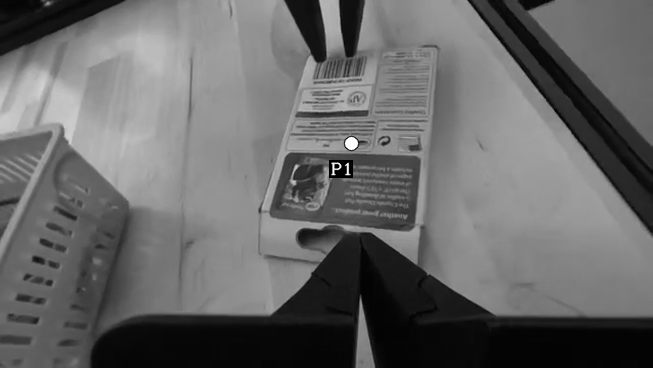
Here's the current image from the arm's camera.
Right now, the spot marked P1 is 0.063 metres from the gripper tips.
